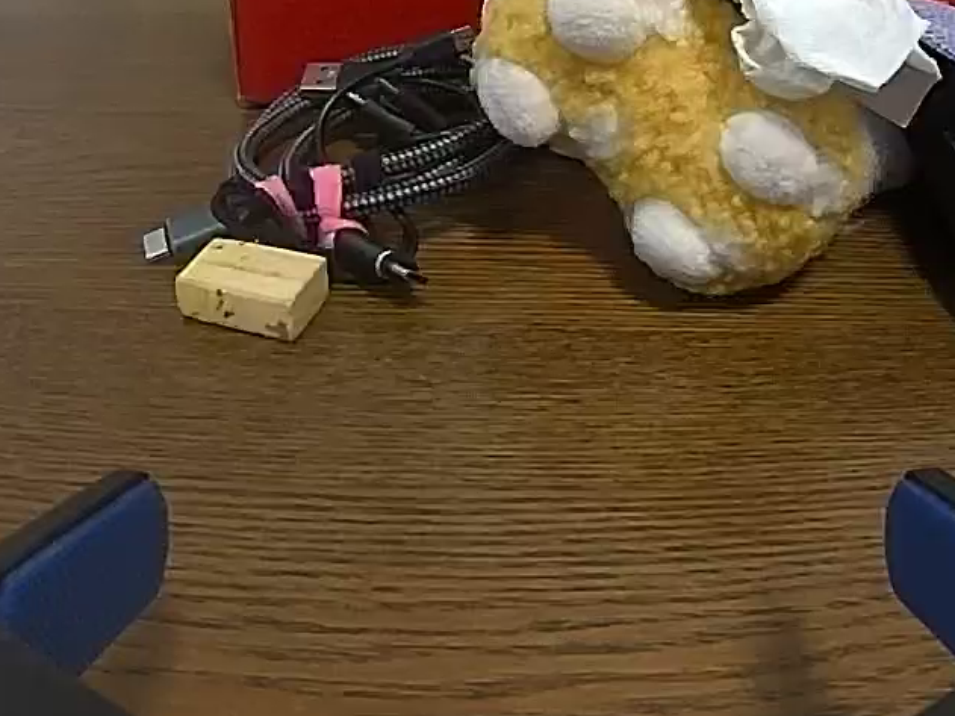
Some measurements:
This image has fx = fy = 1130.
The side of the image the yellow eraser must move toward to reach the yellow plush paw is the right.
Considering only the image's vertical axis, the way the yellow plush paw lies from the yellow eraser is up.
